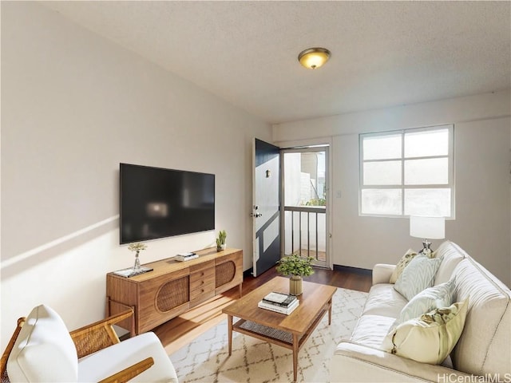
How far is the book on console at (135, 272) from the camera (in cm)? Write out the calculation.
Edges: (114, 274), (153, 269)
True size ≈ 32.9 cm
Size in pixels = √((153 − 114)² + (274 − 269)²) = 39 px
Focal length ≈ 260 px
Distance = focal length × true size ÷ size in pixels = 260 × 32.9 ÷ 39 = 219.3 cm
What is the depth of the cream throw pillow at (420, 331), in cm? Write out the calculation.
Edges: (383, 349), (466, 315)
True size ≈ 38.1 cm
Size in pixels = √((466 − 383)² + (349 − 315)²) = 90 px
Distance = focal length × true size ÷ size in pixels = 260 × 38.1 ÷ 90 = 110.1 cm
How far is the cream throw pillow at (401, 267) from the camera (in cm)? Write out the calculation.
Edges: (414, 250), (389, 282)
True size ≈ 36.7 cm
Size in pixels = √((414 − 389)² + (282 − 250)²) = 41 px
Distance = focal length × true size ÷ size in pixels = 260 × 36.7 ÷ 41 = 232.7 cm
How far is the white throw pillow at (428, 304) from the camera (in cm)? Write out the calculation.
Edges: (394, 322), (455, 298)
True size ≈ 33.6 cm
Size in pixels = √((455 − 394)² + (322 − 298)²) = 66 px
Distance = focal length × true size ÷ size in pixels = 260 × 33.6 ÷ 66 = 132.4 cm
